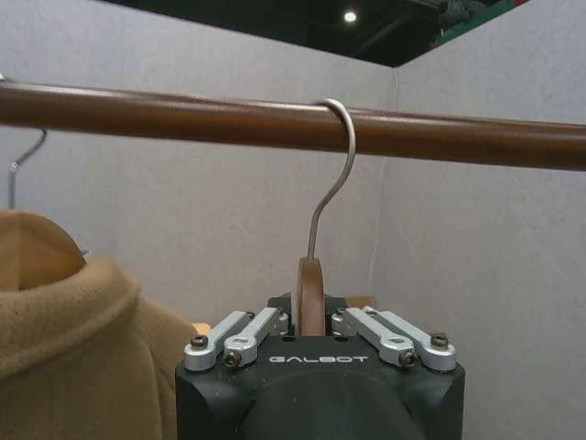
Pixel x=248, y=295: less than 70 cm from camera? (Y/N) N
